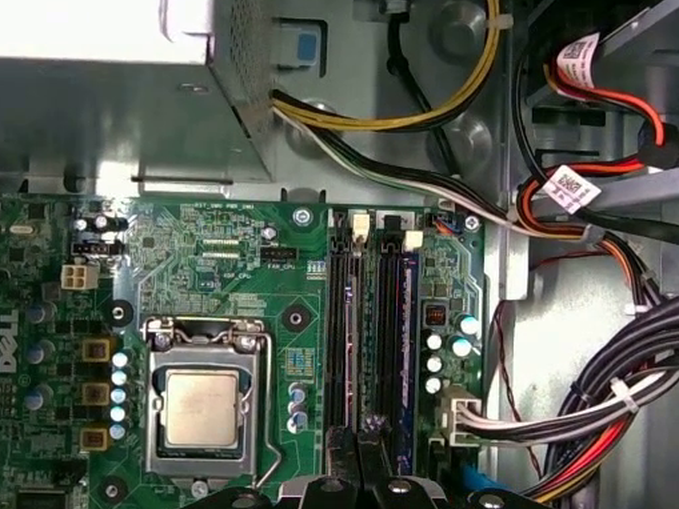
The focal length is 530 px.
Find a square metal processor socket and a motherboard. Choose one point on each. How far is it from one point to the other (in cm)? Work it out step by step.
Square metal processor socket: at (200, 396), depth ≈ 21.8 cm
Motherboard: at (115, 359), depth ≈ 21.5 cm
Gap across the image ≈ 3.8 cm
Depth gap = 21.8 − 21.5 = 0.3 cm
Total distance = √(gap across the image² + depth gap²) = √(3.8² + 0.3²) = 3.8 cm
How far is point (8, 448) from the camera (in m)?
0.22
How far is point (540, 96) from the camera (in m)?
0.22
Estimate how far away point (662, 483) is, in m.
0.24
